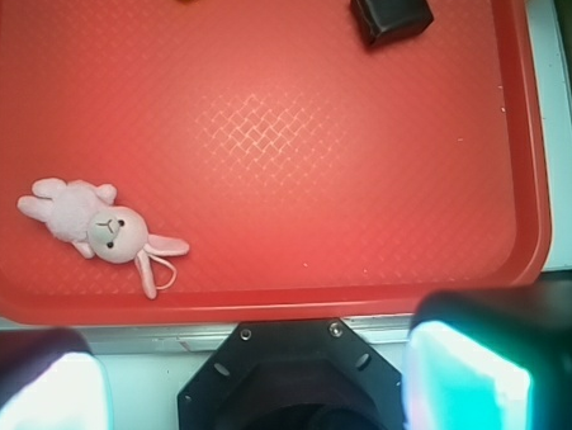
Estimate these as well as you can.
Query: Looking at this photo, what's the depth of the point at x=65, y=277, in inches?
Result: Its depth is about 11.0 in.
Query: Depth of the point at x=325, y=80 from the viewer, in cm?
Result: Around 30.3 cm.
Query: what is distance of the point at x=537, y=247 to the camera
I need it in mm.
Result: Depth: 300 mm.
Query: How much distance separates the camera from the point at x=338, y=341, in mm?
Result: Its depth is about 274 mm.
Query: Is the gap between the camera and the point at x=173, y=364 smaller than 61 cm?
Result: Yep
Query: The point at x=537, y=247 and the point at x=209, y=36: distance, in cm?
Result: Straight line: 28.0 cm.
